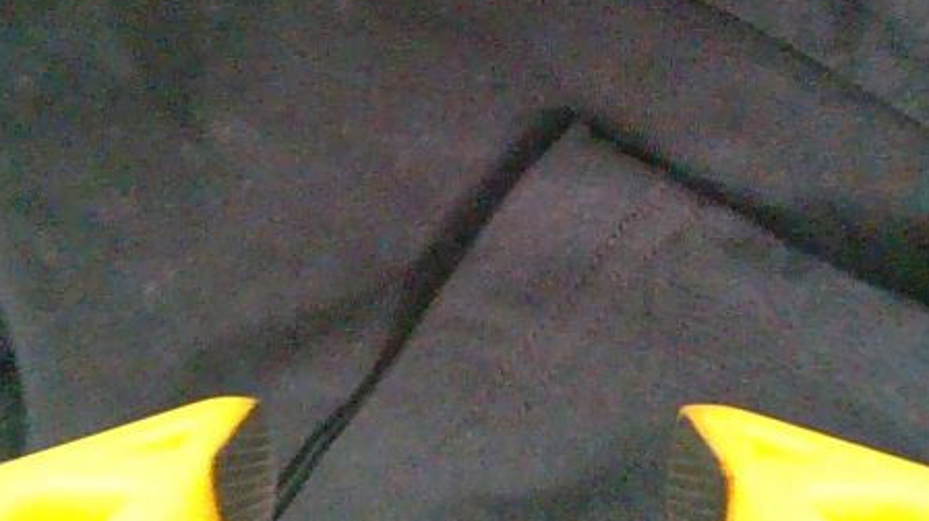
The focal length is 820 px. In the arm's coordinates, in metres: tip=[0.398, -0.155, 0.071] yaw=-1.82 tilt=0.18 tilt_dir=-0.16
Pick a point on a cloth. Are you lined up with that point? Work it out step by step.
Cloth: pixel (640, 15)
Where the gripper would land: (475, 272)
Gap right in the image ≈ 0.025 m
Gap up in the image ≈ 0.044 m
Image right, in the arm's axes = (cos(yaw), sin(yaw)) = (cos(-1.82), sin(-1.82)) = (-0.247, -0.969)
Image up, in the arm's axes = (-sin(yaw), cos(yaw)) = (0.969, -0.247)
Move = gap right · image right + gap up · image up = 0.025 · (-0.247, -0.969) + 0.044 · (0.969, -0.247) = (0.036, -0.035) m
Target = tip + move = (0.398, -0.155) + (0.036, -0.035) = (0.434, -0.190) m
Length of the move = √(0.036² + (-0.035)²) = 0.050 m
Lined up (within 0.02 m)? 0.050 ≥ 0.02, so no
